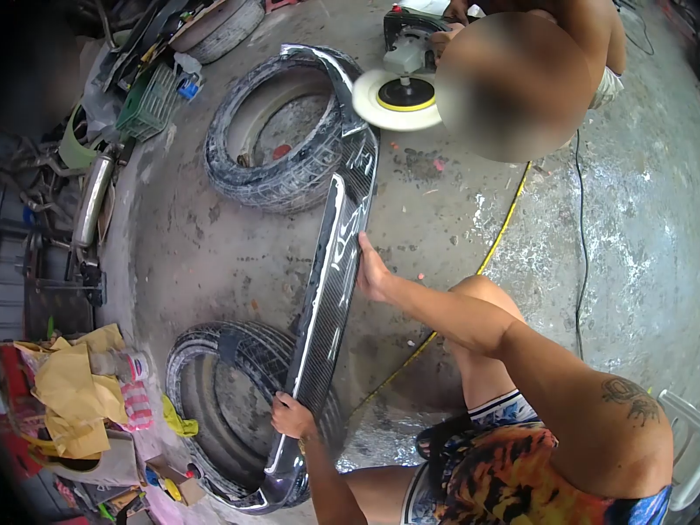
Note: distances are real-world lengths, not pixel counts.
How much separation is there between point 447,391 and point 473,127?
858 millimetres

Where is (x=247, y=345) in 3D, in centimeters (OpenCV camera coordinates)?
(-27.6, 21.7, 64.9)

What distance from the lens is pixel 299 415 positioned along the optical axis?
494 millimetres

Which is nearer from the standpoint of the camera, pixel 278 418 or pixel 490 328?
pixel 490 328

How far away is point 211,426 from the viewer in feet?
3.101

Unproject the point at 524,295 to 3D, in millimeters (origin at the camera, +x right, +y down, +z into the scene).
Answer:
(487, 92, 632)

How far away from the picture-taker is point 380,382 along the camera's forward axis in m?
0.752

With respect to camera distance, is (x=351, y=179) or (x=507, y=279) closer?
(x=351, y=179)

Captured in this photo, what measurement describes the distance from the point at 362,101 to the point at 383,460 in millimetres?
1069

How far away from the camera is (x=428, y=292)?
412 millimetres

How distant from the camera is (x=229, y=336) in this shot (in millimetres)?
664

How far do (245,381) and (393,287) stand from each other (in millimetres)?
816

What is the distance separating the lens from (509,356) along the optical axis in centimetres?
27.7

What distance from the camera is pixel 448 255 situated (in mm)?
727

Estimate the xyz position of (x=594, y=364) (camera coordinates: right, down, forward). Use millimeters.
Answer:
(752, 318, 523)

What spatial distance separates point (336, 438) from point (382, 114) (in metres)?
0.857

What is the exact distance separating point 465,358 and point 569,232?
0.555 meters

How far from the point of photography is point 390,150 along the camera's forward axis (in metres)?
0.813

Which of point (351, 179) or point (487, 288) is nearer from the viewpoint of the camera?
point (487, 288)

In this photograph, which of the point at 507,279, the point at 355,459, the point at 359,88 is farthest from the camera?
the point at 355,459

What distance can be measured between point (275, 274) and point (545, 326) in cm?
88.9

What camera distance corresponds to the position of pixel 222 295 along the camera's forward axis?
1007 mm

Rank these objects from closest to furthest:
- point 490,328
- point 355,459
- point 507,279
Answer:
1. point 490,328
2. point 507,279
3. point 355,459
